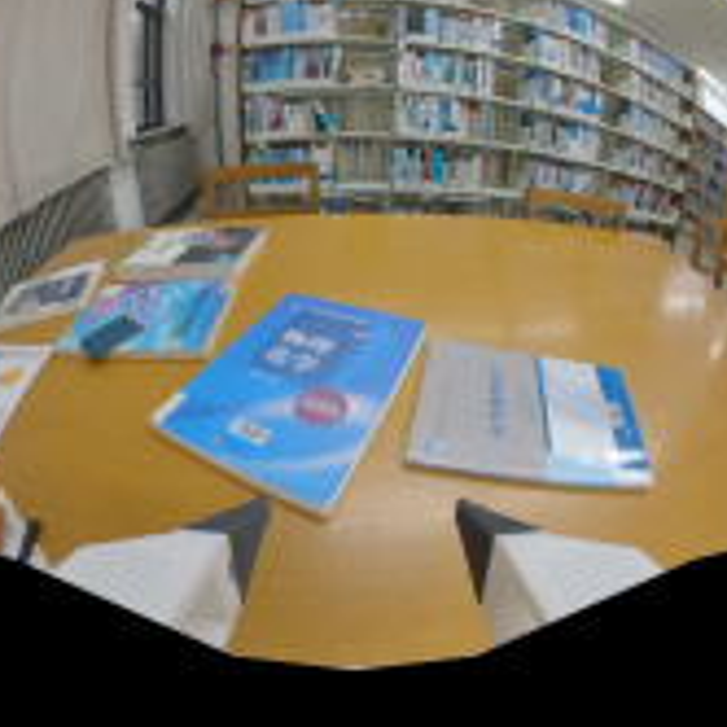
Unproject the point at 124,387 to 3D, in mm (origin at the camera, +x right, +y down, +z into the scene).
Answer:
(-284, 35, 395)

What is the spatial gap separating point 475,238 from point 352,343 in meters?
0.49

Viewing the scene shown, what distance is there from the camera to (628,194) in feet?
7.75

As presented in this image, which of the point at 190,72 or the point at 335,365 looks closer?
the point at 335,365

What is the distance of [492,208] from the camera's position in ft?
8.66

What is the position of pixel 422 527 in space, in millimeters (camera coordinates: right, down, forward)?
(48, 134, 288)

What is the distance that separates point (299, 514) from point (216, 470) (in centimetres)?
8.9

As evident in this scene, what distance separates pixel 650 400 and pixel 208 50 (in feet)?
15.00

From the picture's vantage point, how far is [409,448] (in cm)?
34.3

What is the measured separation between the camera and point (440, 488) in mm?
319

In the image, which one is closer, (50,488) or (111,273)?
(50,488)

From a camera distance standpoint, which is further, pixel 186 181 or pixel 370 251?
pixel 186 181

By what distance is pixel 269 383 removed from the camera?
39.7 cm

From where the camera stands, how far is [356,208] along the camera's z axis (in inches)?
101.44

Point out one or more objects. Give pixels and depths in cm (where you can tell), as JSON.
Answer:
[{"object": "big blue book", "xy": [295, 396], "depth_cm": 38.4}, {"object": "blue card holder", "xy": [111, 339], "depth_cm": 43.2}, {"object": "teal booklet", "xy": [159, 317], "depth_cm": 48.7}, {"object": "round wooden table", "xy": [720, 383]}]

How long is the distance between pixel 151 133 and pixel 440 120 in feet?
7.51

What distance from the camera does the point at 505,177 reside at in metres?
2.48

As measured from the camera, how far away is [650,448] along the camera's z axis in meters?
0.33
